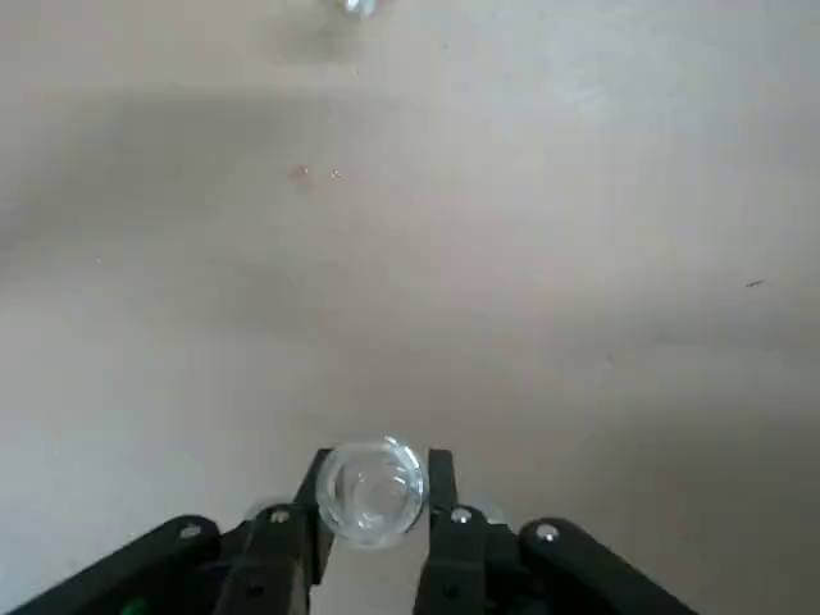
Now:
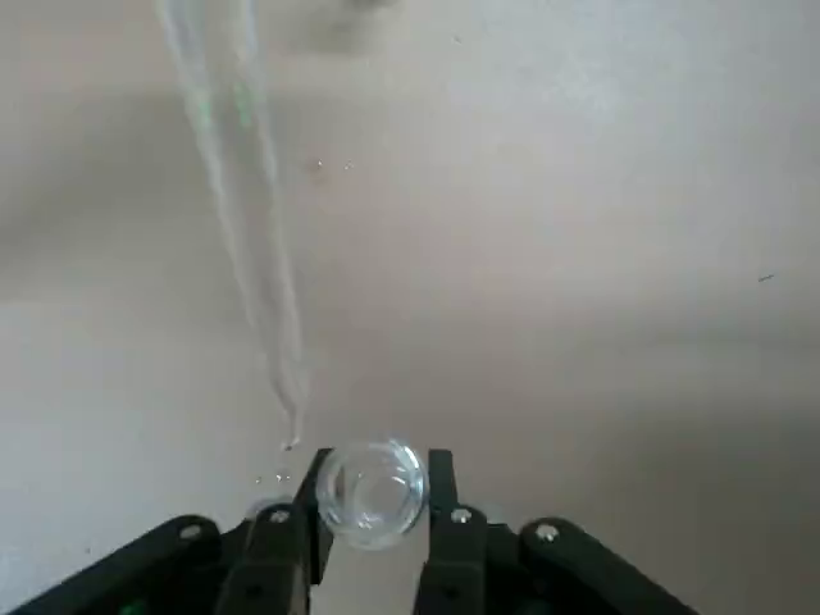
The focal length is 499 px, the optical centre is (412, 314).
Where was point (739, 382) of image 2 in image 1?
[732, 385]
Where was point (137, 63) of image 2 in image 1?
[124, 70]
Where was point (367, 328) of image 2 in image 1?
[357, 335]
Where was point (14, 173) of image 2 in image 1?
[1, 182]
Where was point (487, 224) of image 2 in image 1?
[477, 229]
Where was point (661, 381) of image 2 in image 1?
[654, 384]
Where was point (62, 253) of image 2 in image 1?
[49, 262]
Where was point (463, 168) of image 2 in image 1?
[452, 173]
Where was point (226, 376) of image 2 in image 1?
[216, 384]
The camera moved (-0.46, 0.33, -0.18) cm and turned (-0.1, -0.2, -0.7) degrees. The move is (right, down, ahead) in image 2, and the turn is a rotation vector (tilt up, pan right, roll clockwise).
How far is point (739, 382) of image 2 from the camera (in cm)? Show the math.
Same point in image 1: (732, 385)
Lens distortion: small
Without the rotation = (732, 385) rotated by (0.1, 0.2, 0.7) degrees = (733, 388)
Shift in x = 733 - 739 = -6 px, too small to triangulate
Depth by eye ≈ 29.9 cm
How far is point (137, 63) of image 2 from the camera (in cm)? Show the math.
Same point in image 1: (124, 70)
Lens distortion: small
Without the rotation = (124, 70) rotated by (0.1, 0.2, 0.7) degrees = (129, 66)
Shift in x = 129 - 137 = -8 px, too small to triangulate
Depth by eye ≈ 34.2 cm
